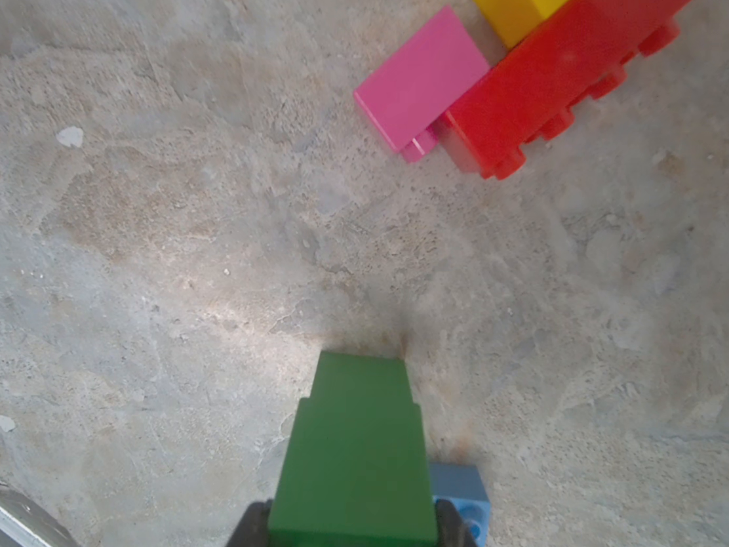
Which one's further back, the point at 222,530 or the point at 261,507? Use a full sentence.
Between the point at 222,530 and the point at 261,507, the more distant from the lens is the point at 222,530.
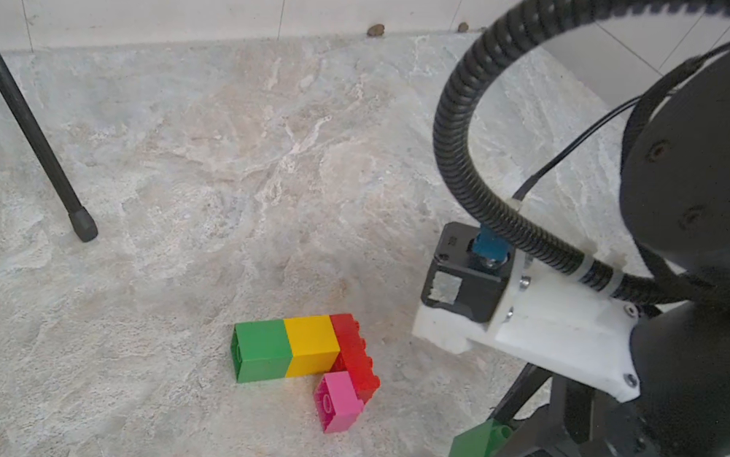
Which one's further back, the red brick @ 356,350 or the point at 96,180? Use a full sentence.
Between the red brick @ 356,350 and the point at 96,180, the more distant from the lens is the point at 96,180.
